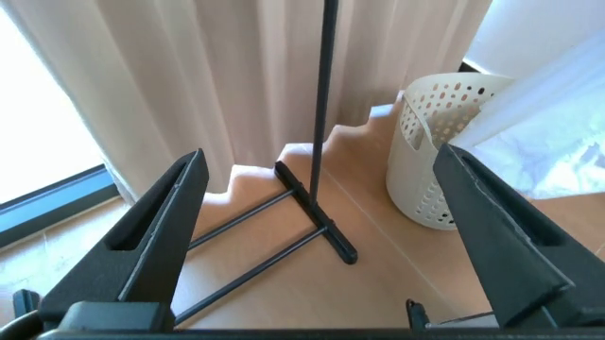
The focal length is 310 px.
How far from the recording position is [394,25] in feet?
3.265

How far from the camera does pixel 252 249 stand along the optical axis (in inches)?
37.18

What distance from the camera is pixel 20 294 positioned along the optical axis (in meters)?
0.809

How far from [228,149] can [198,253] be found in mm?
334

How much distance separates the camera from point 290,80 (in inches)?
37.83

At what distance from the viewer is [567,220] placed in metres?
1.051

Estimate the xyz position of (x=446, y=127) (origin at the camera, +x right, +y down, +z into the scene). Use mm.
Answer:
(522, -161, 1092)

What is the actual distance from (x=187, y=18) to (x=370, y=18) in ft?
1.784

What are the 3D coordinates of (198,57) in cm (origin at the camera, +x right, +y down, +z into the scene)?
(-23.1, -26.3, 69.9)

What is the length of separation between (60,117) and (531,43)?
1659mm

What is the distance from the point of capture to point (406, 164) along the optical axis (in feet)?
2.836

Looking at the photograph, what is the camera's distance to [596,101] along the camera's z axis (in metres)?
0.436

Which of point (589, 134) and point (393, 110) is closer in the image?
point (589, 134)

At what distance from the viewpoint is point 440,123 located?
3.560 feet

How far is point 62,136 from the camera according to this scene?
35.31 inches

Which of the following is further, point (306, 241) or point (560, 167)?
point (306, 241)

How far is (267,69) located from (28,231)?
2.900 ft

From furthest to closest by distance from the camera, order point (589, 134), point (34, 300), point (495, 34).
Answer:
point (495, 34)
point (34, 300)
point (589, 134)

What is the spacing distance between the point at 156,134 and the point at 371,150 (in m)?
0.783

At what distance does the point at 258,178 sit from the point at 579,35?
123.8cm

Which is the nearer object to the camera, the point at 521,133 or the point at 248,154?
the point at 521,133

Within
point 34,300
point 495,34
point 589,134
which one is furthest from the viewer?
point 495,34

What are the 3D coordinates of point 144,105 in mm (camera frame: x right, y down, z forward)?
(-364, -156, 713)
